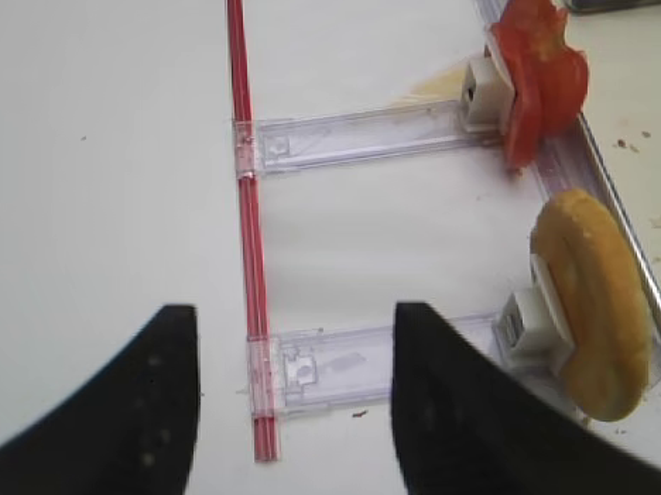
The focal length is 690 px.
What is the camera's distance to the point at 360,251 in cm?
37.0

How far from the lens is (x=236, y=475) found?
1.052 feet

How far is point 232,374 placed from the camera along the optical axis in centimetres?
34.2

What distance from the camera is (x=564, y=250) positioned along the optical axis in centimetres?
28.6

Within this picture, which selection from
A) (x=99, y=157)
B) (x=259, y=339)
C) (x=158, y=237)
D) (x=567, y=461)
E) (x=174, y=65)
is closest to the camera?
(x=567, y=461)

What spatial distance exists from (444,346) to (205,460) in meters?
0.249

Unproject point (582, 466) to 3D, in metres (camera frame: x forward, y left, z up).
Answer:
(0.072, -0.025, -0.021)

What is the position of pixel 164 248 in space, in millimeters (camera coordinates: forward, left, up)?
(377, 91, -1)

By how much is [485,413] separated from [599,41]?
1.324ft

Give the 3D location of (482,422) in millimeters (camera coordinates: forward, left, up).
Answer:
(81, -17, -19)

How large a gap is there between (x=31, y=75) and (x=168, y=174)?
0.133 m

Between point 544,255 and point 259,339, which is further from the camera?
point 259,339

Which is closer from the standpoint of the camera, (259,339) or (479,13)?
(259,339)

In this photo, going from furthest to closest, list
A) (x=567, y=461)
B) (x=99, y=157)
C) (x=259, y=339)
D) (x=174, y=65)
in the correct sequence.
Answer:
(x=174, y=65)
(x=99, y=157)
(x=259, y=339)
(x=567, y=461)

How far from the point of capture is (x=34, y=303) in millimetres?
366

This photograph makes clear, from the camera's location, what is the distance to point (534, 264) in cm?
30.1

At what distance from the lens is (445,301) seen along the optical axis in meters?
0.354

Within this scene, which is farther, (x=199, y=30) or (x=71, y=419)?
(x=199, y=30)

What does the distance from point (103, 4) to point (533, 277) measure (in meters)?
0.345

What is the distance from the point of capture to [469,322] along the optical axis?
348 mm

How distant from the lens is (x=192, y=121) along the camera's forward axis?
1.371ft

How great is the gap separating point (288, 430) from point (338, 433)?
0.023 metres

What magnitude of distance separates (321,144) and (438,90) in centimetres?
8.0
